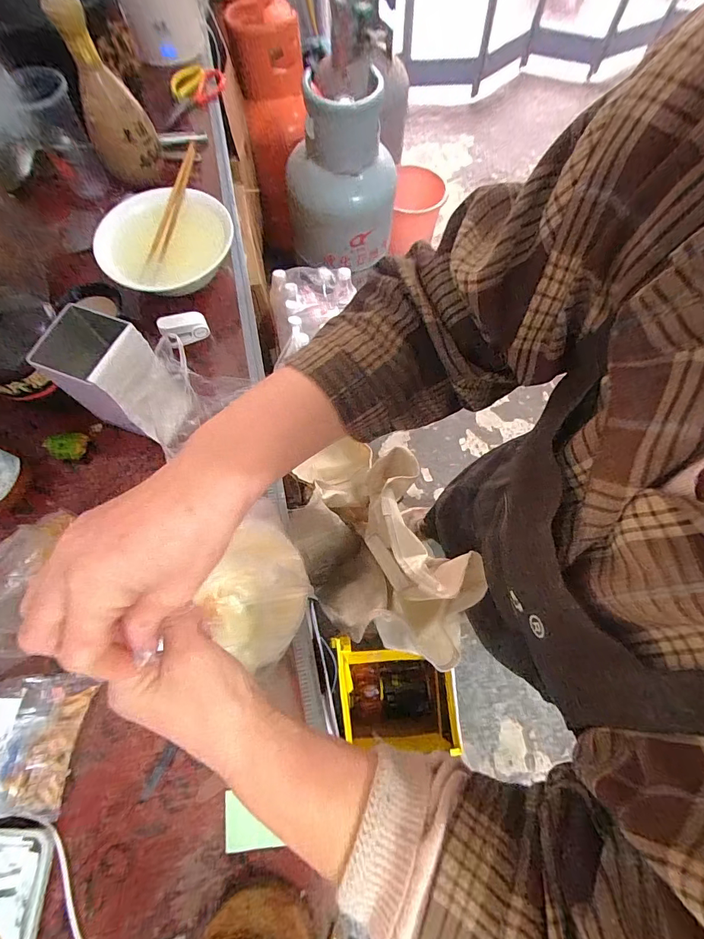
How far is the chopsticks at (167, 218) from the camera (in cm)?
59.1
